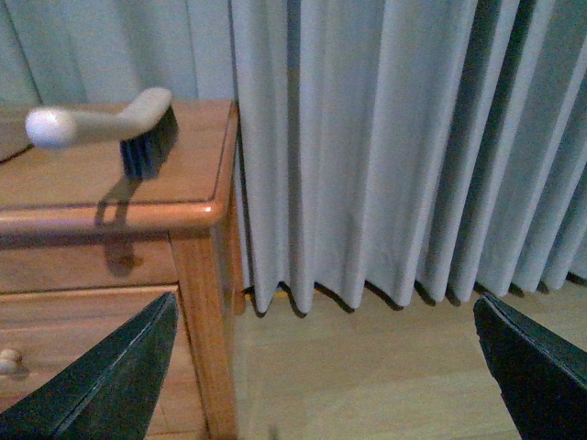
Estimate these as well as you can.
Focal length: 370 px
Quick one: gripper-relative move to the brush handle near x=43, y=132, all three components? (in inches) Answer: Left: 6.2 in, up: 0.4 in, forward: 5.4 in.
